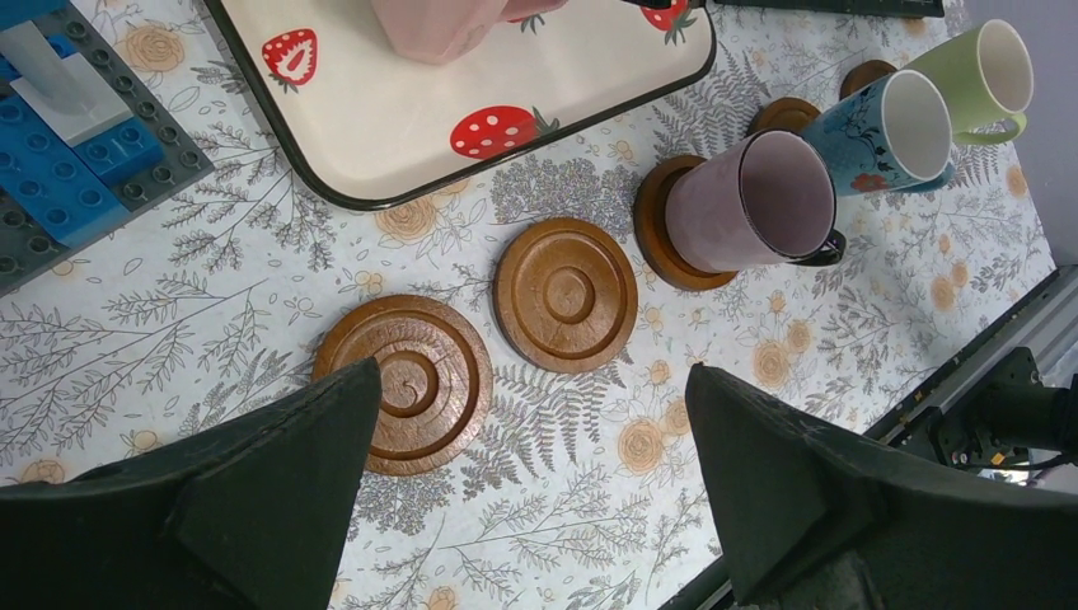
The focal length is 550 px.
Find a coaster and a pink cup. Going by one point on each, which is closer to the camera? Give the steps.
Coaster: pixel (402, 329), depth ≈ 33.6 cm
Pink cup: pixel (762, 174), depth ≈ 39.5 cm
Comparison: 33.6 < 39.5
Closer: coaster
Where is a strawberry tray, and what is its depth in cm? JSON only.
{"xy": [390, 123], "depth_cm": 35.0}
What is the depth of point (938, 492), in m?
0.064
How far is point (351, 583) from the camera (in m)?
0.320
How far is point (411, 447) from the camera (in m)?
0.332
